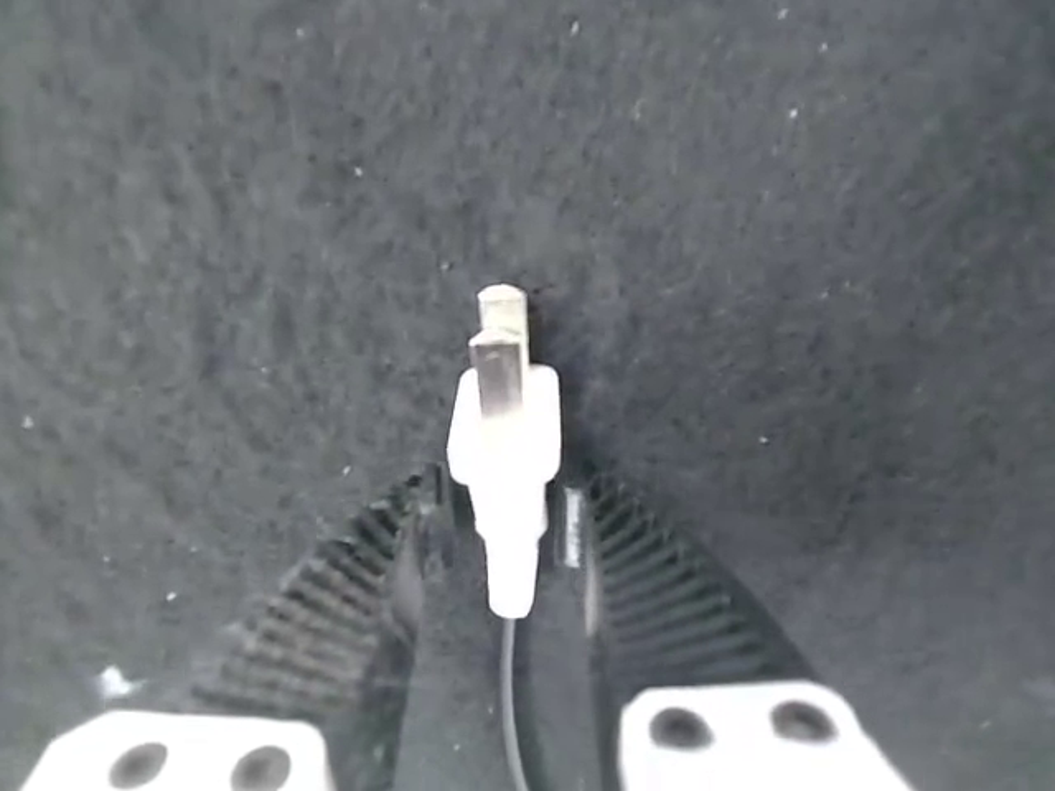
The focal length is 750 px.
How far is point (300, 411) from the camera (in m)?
0.113
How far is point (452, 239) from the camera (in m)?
0.104
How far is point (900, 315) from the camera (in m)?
0.107
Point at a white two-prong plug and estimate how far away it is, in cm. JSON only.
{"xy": [500, 430], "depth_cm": 10.1}
